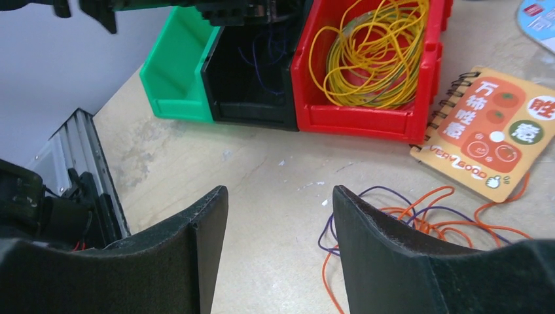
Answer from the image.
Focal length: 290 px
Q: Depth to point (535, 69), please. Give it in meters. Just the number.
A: 0.247
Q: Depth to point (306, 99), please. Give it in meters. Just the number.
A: 0.280
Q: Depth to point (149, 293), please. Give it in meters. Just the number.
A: 0.062
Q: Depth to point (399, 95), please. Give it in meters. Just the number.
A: 0.260
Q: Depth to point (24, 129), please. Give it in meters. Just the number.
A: 0.570
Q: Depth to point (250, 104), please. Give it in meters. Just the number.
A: 0.321
